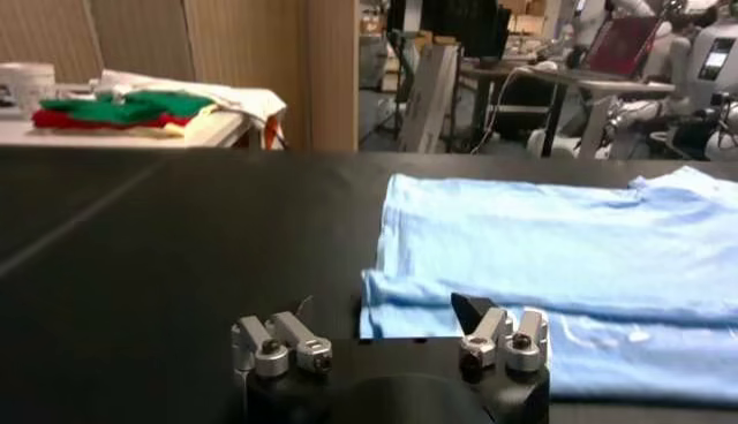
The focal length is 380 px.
Compare the depth of point (183, 161) and point (535, 237). Which is farther?
point (183, 161)
What depth does the camera see point (46, 257) at? Measure in cm.
31.6 cm
Which object, point (640, 338) or point (241, 237), has more distance to the camera?
point (241, 237)
How far from the camera would you say point (465, 287) is? Measure in cm.
28.9 cm
